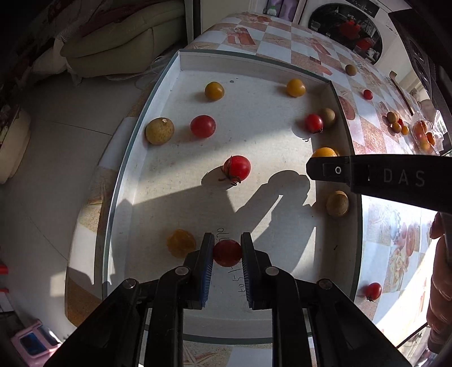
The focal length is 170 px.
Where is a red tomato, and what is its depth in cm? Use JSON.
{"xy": [227, 253], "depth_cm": 11.1}
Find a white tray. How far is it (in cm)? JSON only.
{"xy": [254, 63], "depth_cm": 17.9}
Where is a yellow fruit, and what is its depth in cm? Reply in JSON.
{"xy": [180, 242], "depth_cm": 12.0}
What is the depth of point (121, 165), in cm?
11.8
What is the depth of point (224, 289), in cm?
13.0
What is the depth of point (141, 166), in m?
0.15
